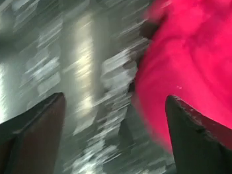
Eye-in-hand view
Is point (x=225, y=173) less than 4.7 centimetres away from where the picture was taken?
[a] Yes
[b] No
[b]
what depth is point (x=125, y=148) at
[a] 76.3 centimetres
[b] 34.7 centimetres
[b]
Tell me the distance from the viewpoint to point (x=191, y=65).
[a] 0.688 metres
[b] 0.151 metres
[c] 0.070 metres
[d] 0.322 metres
[d]
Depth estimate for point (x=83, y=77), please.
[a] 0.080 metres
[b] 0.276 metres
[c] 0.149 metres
[b]
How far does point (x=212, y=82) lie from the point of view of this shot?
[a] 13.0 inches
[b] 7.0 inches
[a]
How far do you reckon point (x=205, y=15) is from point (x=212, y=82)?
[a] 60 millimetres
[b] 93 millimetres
[b]
